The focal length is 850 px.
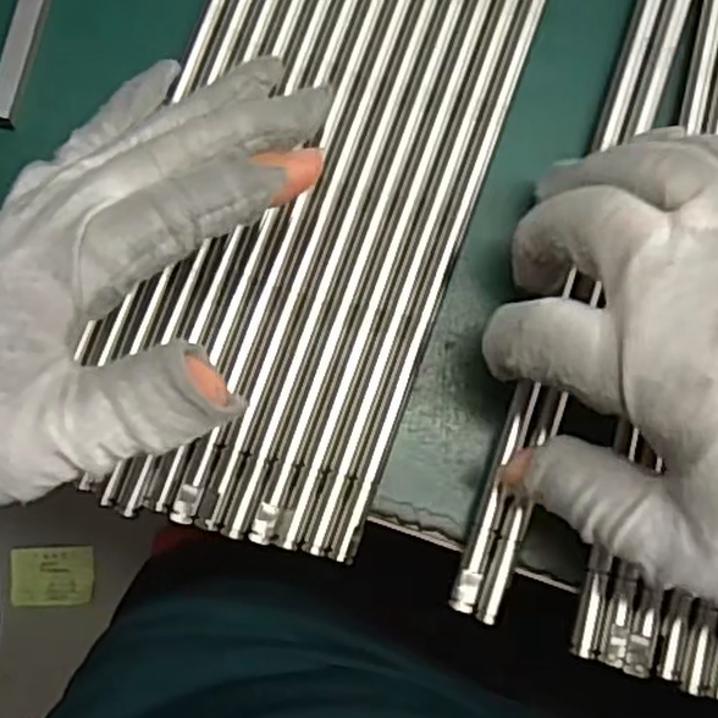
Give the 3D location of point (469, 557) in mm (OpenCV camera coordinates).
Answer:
(32, 58, 255)

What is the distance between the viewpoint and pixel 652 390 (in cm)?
20.3

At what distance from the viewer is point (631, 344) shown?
20.5cm

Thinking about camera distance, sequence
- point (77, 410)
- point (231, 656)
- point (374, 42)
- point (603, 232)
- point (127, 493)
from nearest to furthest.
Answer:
point (77, 410) < point (603, 232) < point (127, 493) < point (374, 42) < point (231, 656)

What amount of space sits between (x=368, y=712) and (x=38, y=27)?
0.285m

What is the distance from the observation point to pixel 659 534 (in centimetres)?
21.3

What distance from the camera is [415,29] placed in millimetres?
274

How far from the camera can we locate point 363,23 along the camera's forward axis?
0.273 meters

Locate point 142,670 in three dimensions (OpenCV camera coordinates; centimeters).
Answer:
(-10.6, 15.2, 40.5)

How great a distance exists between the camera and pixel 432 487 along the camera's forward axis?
10.29 inches

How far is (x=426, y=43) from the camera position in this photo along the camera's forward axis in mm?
273

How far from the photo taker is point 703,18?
282 millimetres

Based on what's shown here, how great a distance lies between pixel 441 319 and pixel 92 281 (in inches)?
4.50

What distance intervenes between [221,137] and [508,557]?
0.146 meters

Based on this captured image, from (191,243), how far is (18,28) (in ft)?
0.374

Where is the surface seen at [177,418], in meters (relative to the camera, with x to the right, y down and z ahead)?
(-0.042, 0.014, 0.191)

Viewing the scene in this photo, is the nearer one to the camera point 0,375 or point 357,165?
point 0,375

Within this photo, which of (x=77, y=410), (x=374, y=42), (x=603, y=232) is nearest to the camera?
(x=77, y=410)

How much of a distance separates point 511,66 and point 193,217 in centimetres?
12.5

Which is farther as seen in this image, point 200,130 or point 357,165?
point 357,165

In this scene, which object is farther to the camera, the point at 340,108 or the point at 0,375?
the point at 340,108

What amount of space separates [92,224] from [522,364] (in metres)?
0.114

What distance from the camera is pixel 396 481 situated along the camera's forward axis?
261 mm
